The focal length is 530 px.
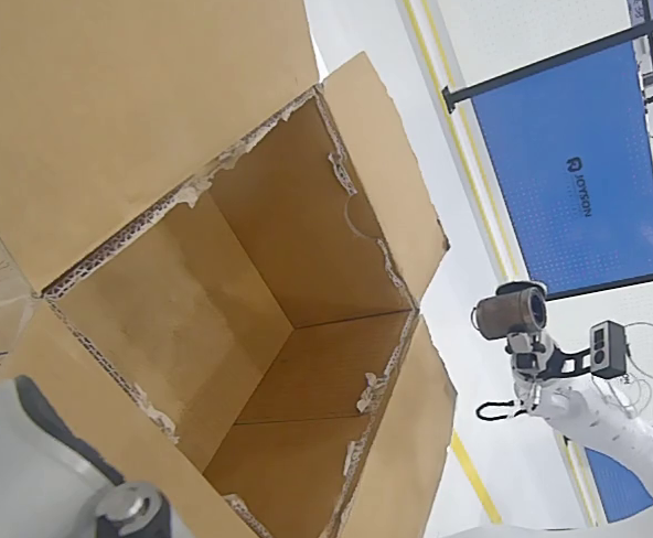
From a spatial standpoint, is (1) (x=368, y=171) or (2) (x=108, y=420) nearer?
(2) (x=108, y=420)

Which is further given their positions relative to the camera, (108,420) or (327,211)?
(327,211)

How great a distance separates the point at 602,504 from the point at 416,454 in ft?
13.130

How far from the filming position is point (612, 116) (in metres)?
2.698

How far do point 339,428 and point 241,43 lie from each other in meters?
0.279

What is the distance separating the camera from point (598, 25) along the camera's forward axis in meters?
2.572

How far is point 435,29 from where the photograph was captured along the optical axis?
300.7cm

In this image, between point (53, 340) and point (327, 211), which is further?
point (327, 211)

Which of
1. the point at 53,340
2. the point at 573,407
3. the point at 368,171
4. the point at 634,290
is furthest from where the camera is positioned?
the point at 634,290

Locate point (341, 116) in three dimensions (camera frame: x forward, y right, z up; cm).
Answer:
(47.4, 1.4, 12.7)

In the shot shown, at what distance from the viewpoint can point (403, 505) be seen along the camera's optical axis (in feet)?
1.380

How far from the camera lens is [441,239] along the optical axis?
0.619m

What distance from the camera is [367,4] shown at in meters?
2.594

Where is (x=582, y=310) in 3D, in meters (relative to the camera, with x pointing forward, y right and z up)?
(3.412, 1.752, -0.258)

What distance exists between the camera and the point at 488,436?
265.5 cm

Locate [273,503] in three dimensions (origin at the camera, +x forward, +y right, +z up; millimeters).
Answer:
(388, -42, -174)

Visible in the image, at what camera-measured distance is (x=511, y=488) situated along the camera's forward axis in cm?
271.3

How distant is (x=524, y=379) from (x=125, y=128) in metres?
0.587

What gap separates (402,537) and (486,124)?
3003 millimetres

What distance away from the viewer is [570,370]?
0.653 meters

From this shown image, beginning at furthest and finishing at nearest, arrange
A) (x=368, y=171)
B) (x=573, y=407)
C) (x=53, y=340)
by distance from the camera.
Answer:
(x=573, y=407) > (x=368, y=171) > (x=53, y=340)

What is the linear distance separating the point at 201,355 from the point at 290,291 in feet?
0.430

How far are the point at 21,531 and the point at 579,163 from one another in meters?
3.245
